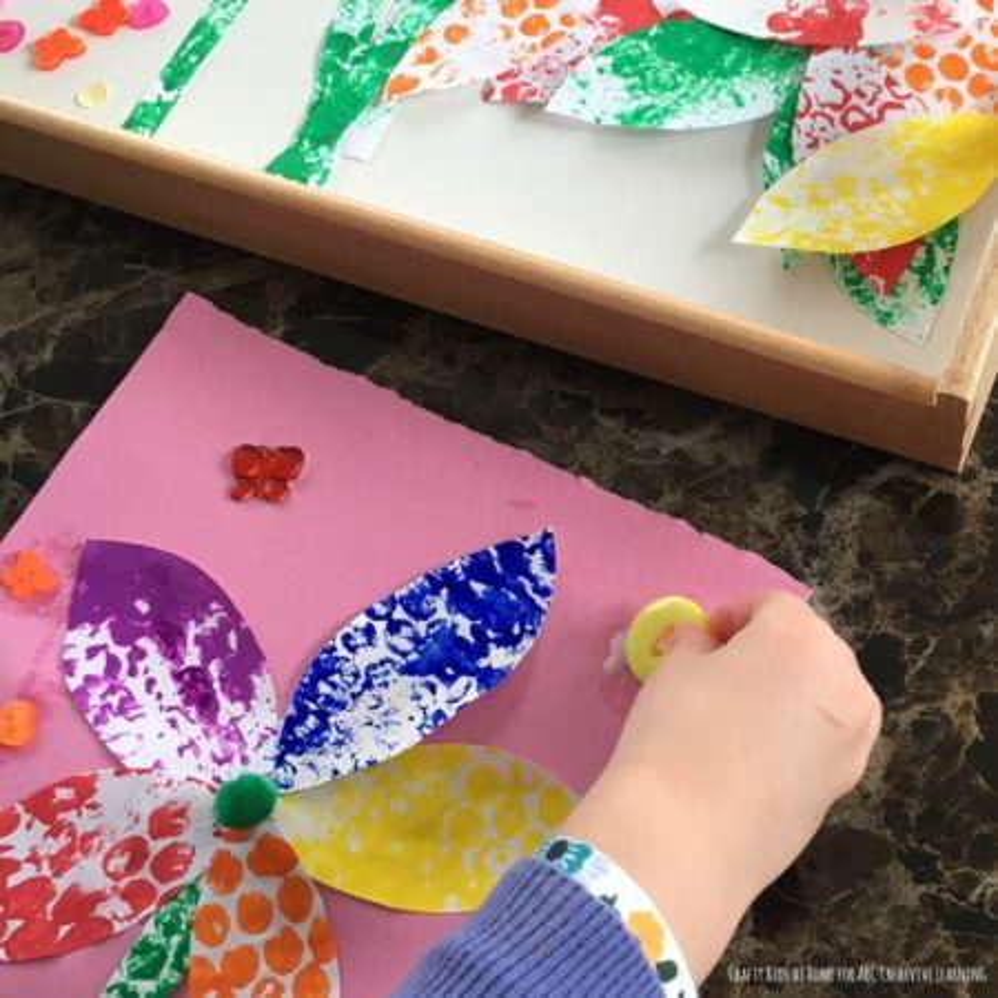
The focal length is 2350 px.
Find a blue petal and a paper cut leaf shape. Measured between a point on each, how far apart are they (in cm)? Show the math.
Blue petal: at (415, 662), depth ≈ 73.8 cm
Paper cut leaf shape: at (426, 826), depth ≈ 72.0 cm
Difference in the image plane ≈ 4.9 cm
Depth difference = 73.8 − 72.0 = 1.8 cm
Straight-line distance = √(difference in the image plane² + depth difference²) = √(4.9² + 1.8²) = 5.2 cm
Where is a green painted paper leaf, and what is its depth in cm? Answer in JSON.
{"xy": [681, 78], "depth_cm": 77.0}
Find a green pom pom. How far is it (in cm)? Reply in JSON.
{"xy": [245, 801], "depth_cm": 72.1}
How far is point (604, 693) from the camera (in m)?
0.734
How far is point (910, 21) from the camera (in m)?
0.749
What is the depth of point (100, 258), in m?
0.847
